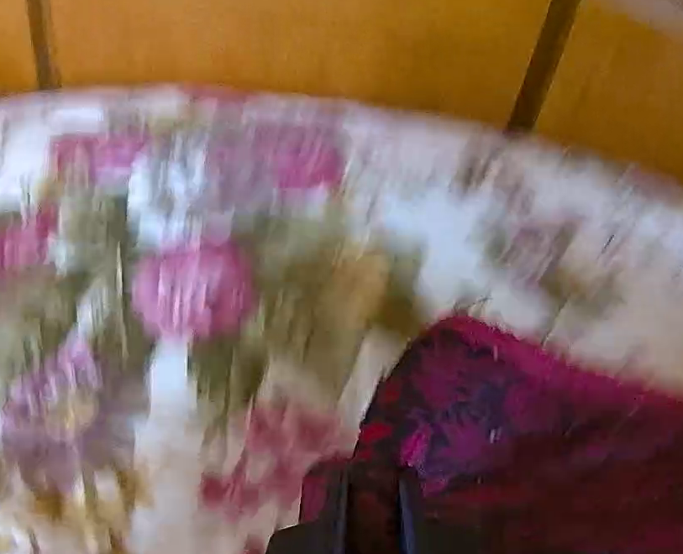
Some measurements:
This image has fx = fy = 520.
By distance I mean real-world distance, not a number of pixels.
Q: how far is it point (569, 180) to point (239, 290)
Use a full sentence.
A: Going straight from point (569, 180) to point (239, 290) covers 0.218 meters.
Q: What is the distance between the camera and point (569, 180)? Use a full sentence.
A: The camera is separated from point (569, 180) by 0.306 meters.
Q: Depth estimate for point (115, 547), please. Use a full sentence.
A: Point (115, 547) has a depth from the camera of 0.141 meters.
Q: Work out how far point (205, 460) is from the camera's viewpoint. Use a full sentence.
A: The distance from the camera to point (205, 460) is 0.166 meters.
Q: Tell me the distance from the viewpoint to point (464, 26). Use a full sentence.
A: Point (464, 26) appears at a camera distance of 0.349 meters.
Q: Depth check: which is nearer the camera, point (164, 462) or point (206, 208)? Use a full sentence.
A: Comparing how far point (164, 462) and point (206, 208) are from the camera, the nearer is point (164, 462).
Q: Point (206, 208) and point (464, 26): distance? Use a full sentence.
A: The distance separating point (206, 208) and point (464, 26) is roughly 0.242 meters.
Q: From this vantage point, how far off is point (239, 290)? Use a full sentence.
A: Point (239, 290) is at a depth of 0.213 meters.
